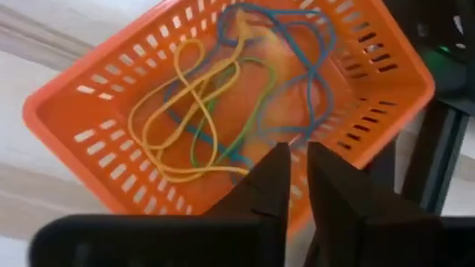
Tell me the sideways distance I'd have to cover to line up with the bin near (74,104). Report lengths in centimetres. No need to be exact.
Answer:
Estimate: 9 cm left.
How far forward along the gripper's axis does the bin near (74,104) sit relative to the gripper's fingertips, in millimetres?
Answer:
The bin near (74,104): 24 mm.
